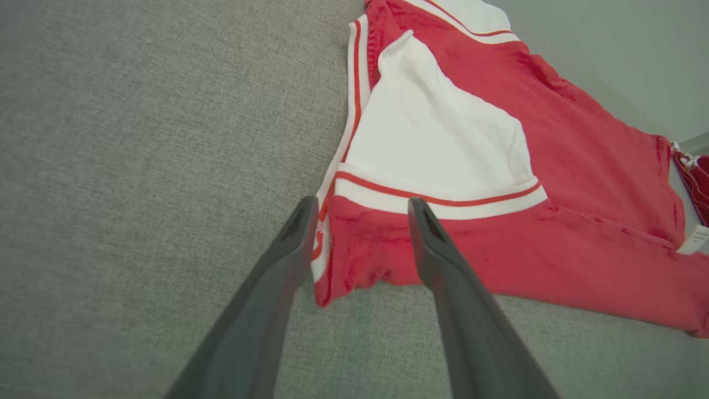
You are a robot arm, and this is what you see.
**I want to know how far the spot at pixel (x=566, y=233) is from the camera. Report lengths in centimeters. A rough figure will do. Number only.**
21

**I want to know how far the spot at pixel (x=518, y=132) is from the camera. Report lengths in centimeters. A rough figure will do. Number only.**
20

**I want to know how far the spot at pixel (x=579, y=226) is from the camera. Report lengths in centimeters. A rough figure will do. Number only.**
21

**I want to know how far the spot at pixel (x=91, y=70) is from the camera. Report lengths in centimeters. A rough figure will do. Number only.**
12

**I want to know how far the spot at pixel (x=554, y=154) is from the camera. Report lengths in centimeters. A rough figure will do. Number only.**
23

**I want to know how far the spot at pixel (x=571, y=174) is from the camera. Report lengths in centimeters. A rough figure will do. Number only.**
23

